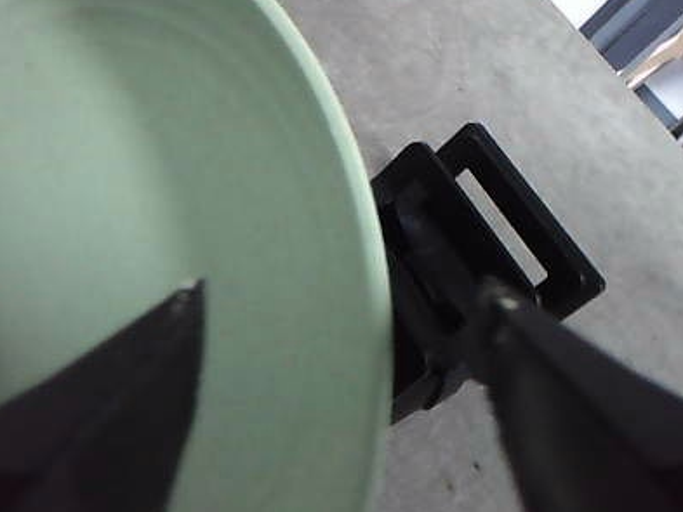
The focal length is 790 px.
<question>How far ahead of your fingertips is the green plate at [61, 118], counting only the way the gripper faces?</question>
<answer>About 85 mm.</answer>
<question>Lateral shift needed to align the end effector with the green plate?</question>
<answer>Left 75 mm.</answer>
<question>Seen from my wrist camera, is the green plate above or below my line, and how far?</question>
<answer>Up 5 mm.</answer>
